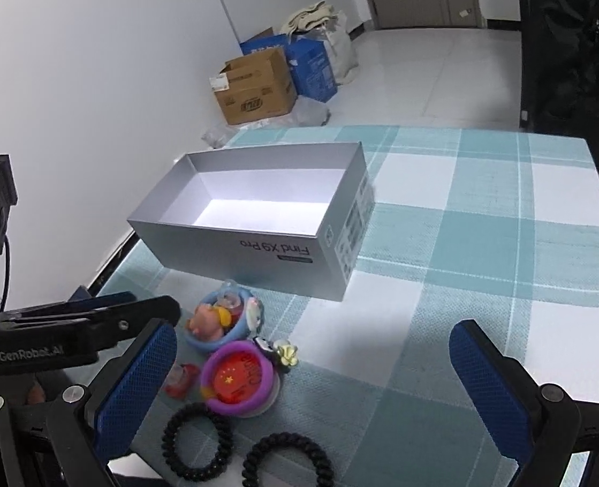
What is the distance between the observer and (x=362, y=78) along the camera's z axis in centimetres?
151.1

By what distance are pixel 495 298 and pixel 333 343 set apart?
0.349ft

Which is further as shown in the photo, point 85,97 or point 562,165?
point 85,97

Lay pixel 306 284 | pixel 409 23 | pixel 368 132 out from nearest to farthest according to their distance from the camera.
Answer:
pixel 306 284, pixel 368 132, pixel 409 23

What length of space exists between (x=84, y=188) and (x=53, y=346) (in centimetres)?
97.0

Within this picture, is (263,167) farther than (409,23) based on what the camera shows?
No

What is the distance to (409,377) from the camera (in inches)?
6.55

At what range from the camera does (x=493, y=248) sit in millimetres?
202

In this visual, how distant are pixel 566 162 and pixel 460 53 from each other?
1.720 metres

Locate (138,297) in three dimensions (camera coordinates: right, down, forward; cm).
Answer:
(-15.1, 5.1, 28.1)

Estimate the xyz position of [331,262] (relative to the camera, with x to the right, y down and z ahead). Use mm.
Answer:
(19, 11, 194)

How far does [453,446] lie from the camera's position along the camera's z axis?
0.429ft

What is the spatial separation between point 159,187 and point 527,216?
31.5 centimetres

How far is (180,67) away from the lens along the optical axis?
41.05 inches

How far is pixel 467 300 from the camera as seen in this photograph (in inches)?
7.27

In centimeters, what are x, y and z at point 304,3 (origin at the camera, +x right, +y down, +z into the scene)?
(1.4, -137.4, 153.5)

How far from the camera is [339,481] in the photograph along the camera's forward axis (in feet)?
0.451

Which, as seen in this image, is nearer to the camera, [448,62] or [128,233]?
[128,233]

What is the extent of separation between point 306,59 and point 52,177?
3.468 feet

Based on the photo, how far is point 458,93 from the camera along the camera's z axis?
116.9 cm

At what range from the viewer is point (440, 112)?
110.4 cm

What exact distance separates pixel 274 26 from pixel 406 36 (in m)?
1.054

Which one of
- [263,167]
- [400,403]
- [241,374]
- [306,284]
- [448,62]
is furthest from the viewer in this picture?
[448,62]
